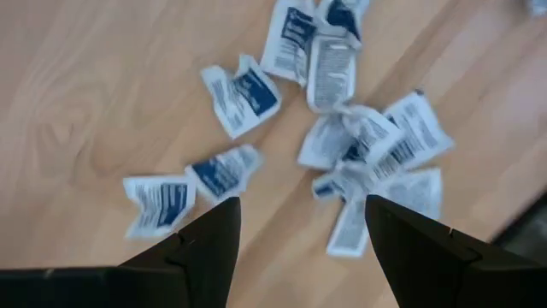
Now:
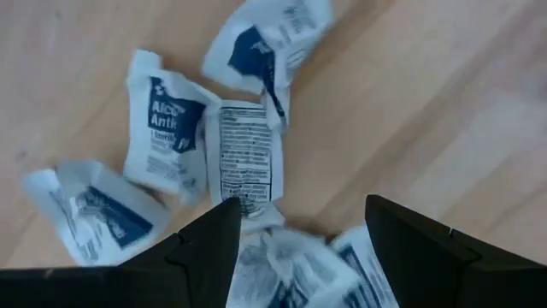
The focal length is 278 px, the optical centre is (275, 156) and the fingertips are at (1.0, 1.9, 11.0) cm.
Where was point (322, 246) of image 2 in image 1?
[378, 113]
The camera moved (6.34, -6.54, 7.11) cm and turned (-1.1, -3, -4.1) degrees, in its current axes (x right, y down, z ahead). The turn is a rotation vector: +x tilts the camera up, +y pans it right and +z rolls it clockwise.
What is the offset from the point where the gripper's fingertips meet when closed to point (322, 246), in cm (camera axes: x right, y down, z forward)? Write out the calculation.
Same point in image 1: (378, 113)
Lens distortion: small
Without the rotation = (378, 113) rotated by (1.1, 3, 4.1) degrees = (398, 115)
Disparity in y = 115 - 246 = -131 px
Pixels from centre = 115 - 156 = -41 px
Depth = (focal length * move down - pixels from centre * move ahead) / disparity = (278 * (-6.54) - (-41) * 7.11) / (-131) = (-1818.12 - (-291.51)) / (-131) = -1526.61 / (-131) = 11.7 cm
Right of the camera = (x - centre x) * depth / focal length = (322 - 275) * 11.7 / 278 = 2.0 cm
Down from the camera = (y - centre y) * depth / focal length = (246 - 156) * 11.7 / 278 = 3.8 cm
Offset = (right, down, depth) - fingertips = (2.0, 3.8, 11.7) - (1.0, 1.9, 11.0) = (1.0, 1.9, 0.7) cm
If I closed now, would that point be between the fingertips? no
